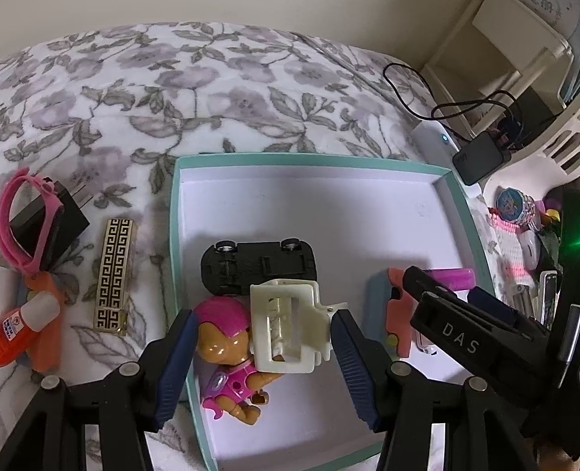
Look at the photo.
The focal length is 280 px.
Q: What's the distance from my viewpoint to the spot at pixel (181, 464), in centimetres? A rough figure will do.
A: 13 cm.
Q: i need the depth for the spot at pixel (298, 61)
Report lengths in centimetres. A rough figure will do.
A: 33 cm.
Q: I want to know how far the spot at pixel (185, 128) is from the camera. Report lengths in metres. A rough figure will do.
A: 0.23 m.
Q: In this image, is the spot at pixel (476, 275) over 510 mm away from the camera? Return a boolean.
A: False
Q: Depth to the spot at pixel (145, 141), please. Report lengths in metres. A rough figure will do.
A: 0.21 m.
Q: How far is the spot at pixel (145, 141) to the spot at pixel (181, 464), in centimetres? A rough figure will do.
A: 26 cm.
